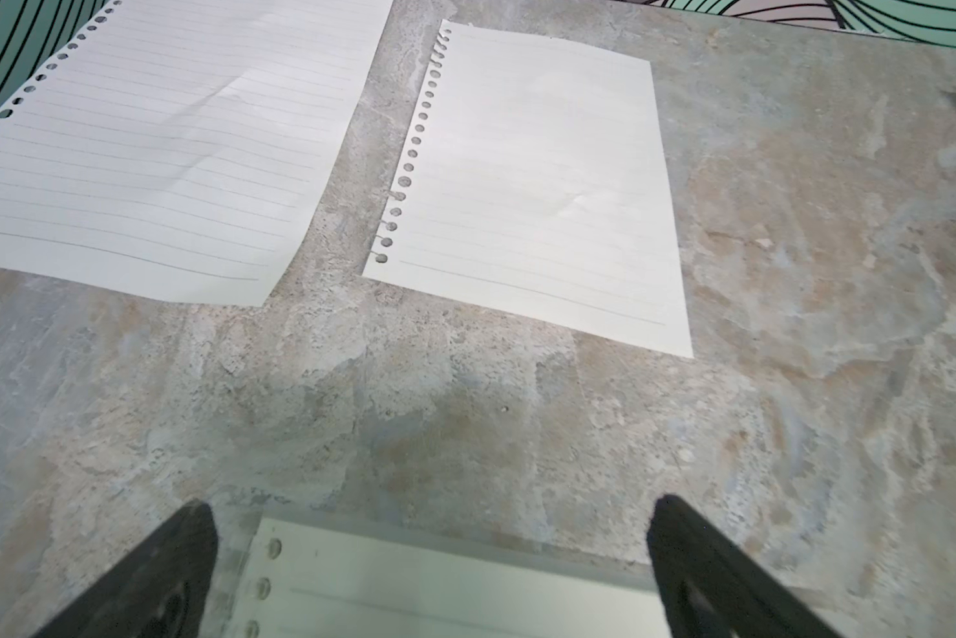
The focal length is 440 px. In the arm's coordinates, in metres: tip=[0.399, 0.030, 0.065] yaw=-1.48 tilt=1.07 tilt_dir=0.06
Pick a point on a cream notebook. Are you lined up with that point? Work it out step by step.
Cream notebook: at (424, 595)
Going straight down, the gripper lands at: (423, 533)
Gap right in the image ≈ 0.000 m
Gap up in the image ≈ -0.015 m
Image right, in the arm's axes = (cos(yaw), sin(yaw)) = (cos(-1.48), sin(-1.48)) = (0.091, -0.996)
Image up, in the arm's axes = (-sin(yaw), cos(yaw)) = (0.996, 0.091)
Move = gap right * image right + gap up * image up = 0.000 * (0.091, -0.996) + (-0.015) * (0.996, 0.091) = (-0.015, -0.001) m
New position = tip + move = (0.399, 0.030) + (-0.015, -0.001) = (0.384, 0.029) m
Length of the move = sqrt((-0.015)^2 + (-0.001)^2) = 0.015 m
Lined up (within 0.02 m)? 0.015 < 0.02, so yes
